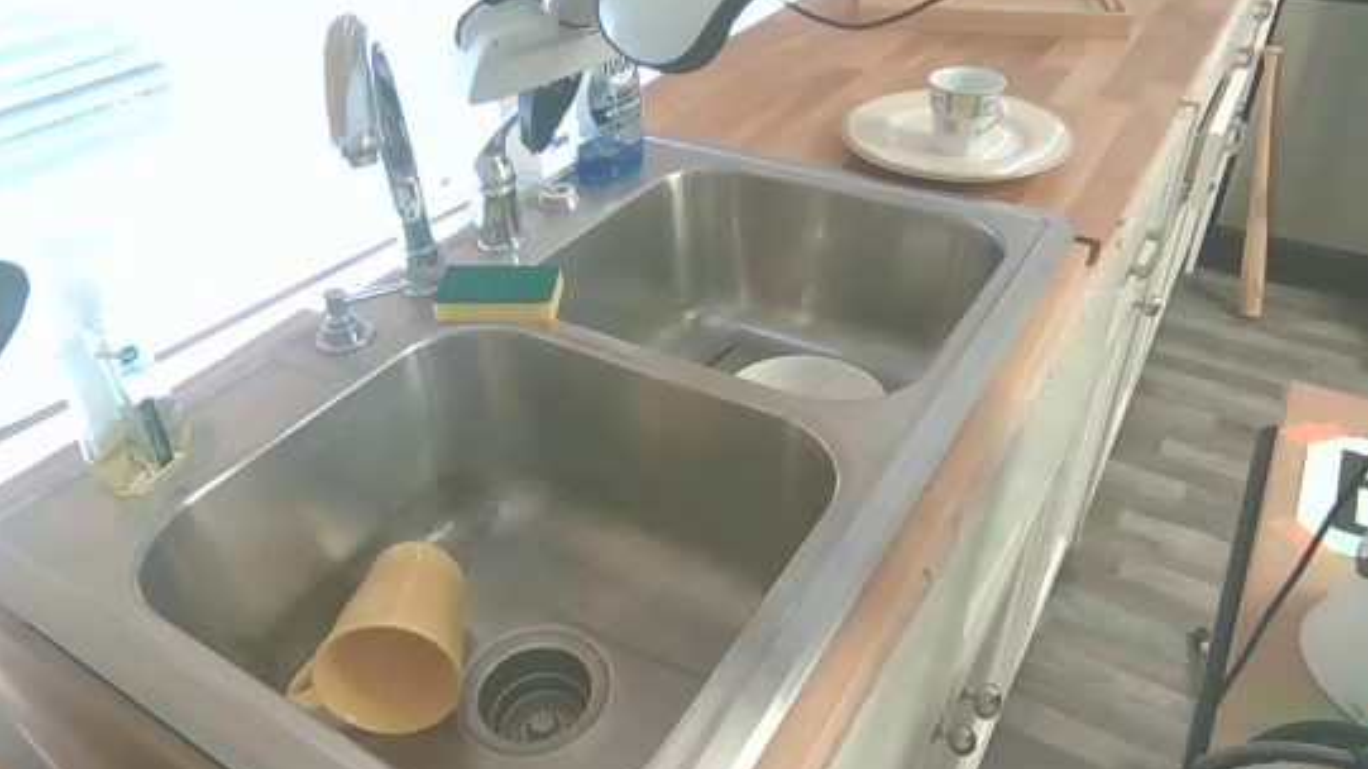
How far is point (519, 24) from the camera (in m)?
0.734
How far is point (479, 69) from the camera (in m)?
0.742
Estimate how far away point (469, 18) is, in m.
0.715
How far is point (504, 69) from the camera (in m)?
0.761
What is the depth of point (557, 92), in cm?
84.4
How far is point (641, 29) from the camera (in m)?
0.616
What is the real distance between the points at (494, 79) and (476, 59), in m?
0.031
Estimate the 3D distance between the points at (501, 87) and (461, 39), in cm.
5.8
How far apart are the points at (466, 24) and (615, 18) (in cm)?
15.3
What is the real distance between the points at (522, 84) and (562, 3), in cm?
8.4
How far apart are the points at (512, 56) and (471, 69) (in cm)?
3.6
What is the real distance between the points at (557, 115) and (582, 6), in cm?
15.1
